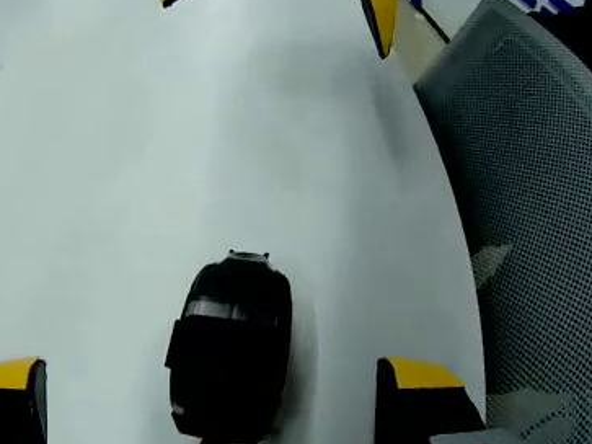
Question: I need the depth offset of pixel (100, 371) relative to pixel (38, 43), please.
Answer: -20.6 centimetres

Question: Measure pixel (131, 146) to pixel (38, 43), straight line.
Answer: 34.6 centimetres

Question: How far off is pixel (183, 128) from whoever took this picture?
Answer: 29.1 centimetres

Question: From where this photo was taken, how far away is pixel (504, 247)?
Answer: 24.8 centimetres

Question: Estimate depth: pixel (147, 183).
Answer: 25.4 centimetres

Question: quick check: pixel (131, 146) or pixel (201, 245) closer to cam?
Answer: Pixel (201, 245)

